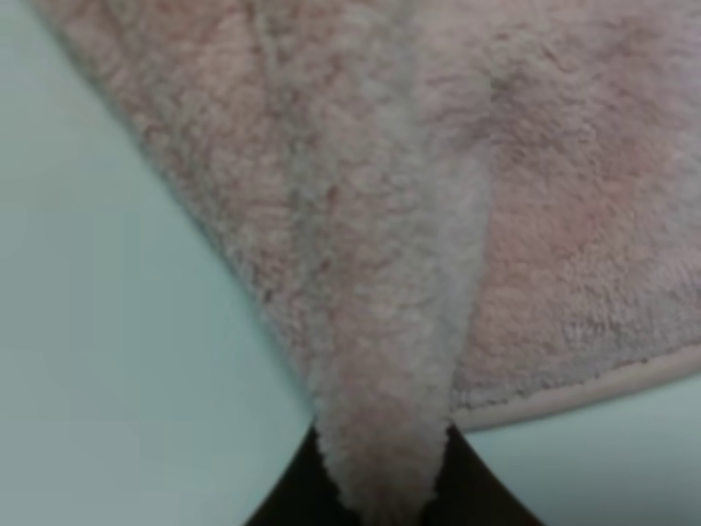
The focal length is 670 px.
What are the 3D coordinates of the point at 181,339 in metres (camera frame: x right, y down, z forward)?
(-0.032, 0.014, 0.125)

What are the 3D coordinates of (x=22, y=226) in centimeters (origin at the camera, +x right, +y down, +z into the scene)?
(-5.7, -0.7, 11.8)

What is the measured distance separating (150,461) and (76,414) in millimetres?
17

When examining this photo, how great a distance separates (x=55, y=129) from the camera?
0.12m

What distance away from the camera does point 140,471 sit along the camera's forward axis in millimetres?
129

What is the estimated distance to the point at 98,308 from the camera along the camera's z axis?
0.12m

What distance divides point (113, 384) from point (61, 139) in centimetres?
4.5

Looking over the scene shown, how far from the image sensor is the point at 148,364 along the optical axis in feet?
0.41

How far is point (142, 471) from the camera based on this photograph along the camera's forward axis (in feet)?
0.42

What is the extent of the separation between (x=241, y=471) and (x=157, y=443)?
0.056 feet

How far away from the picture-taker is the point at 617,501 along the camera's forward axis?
0.14 metres

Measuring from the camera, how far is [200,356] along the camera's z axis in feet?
0.41

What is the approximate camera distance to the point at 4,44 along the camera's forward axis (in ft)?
0.36

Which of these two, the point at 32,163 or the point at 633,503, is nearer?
the point at 32,163

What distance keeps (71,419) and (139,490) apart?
0.062ft

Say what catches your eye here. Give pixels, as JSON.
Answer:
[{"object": "stitched hem", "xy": [581, 389]}]
